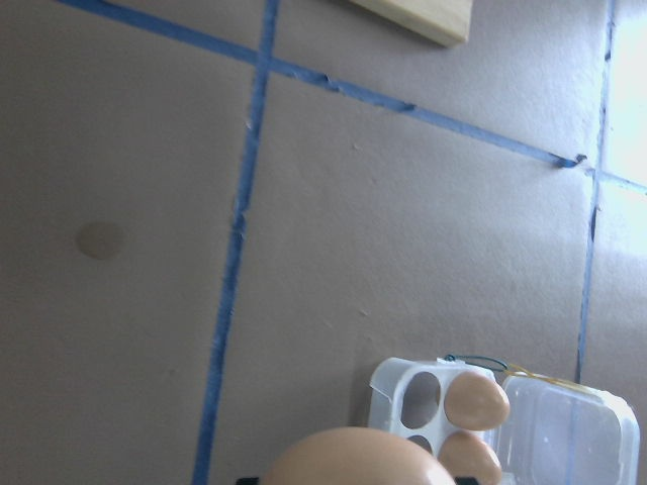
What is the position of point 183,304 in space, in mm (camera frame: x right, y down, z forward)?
(-85, 36, 286)

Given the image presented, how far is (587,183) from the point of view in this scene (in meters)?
0.504

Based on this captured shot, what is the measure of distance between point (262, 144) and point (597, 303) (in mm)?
420

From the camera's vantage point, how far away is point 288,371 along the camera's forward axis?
32.4 cm

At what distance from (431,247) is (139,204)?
9.04 inches

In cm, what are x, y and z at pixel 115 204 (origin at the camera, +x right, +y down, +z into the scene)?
(-11.8, -2.3, 26.6)

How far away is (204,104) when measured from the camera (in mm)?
292

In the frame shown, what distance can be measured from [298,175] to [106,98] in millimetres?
126

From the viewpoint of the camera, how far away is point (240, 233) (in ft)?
0.998

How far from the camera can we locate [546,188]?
1.532 ft

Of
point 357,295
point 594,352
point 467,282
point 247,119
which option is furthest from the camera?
point 594,352

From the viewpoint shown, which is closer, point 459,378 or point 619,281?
point 459,378

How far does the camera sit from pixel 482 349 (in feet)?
1.387

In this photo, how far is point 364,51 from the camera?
0.352 meters

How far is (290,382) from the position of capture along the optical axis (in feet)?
1.065

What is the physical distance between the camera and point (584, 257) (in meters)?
0.503

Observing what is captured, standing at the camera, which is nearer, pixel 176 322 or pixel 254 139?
pixel 176 322

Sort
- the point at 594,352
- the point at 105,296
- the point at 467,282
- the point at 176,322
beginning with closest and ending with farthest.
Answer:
the point at 105,296, the point at 176,322, the point at 467,282, the point at 594,352

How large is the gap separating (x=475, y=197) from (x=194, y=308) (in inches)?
10.27

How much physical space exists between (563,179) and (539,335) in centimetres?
16.2

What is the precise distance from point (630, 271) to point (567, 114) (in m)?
0.209

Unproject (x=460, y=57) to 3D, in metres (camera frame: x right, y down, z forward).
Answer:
(0.117, -0.162, 0.404)

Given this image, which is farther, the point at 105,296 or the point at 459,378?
the point at 459,378
